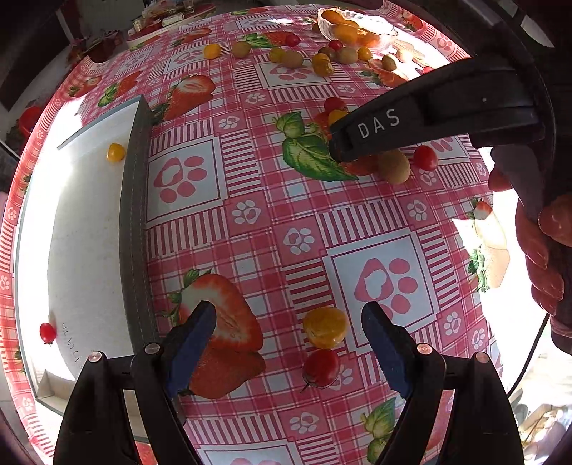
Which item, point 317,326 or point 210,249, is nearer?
point 317,326

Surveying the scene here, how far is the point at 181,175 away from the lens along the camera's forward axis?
0.155m

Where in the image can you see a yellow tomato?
(116,152)

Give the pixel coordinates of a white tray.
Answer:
[89,229]

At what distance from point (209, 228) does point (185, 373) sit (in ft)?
0.319

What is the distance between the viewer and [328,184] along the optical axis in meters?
0.153

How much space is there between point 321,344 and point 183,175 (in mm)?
156

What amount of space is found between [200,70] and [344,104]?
7.51 inches

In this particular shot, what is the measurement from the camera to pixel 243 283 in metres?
0.135

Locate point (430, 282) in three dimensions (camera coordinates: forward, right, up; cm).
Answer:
(13.5, 10.3, -2.7)

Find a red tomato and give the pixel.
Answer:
(320, 368)

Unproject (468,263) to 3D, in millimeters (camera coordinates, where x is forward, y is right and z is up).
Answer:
(139, 150, -15)

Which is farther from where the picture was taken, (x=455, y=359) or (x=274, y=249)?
(x=274, y=249)

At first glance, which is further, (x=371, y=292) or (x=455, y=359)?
(x=371, y=292)

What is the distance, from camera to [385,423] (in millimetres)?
108

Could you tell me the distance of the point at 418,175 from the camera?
0.520 ft

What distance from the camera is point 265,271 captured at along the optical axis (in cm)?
13.7

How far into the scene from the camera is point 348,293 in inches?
5.26

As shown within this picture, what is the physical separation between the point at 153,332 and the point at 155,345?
65 millimetres

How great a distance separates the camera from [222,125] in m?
0.169
